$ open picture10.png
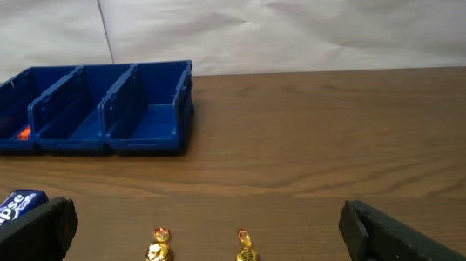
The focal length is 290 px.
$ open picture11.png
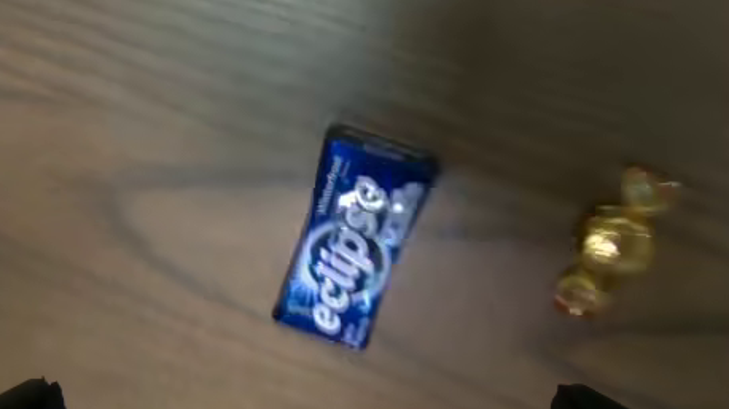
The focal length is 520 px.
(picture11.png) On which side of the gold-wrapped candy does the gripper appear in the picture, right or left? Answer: Left
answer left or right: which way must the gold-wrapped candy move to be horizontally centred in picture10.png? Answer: Right
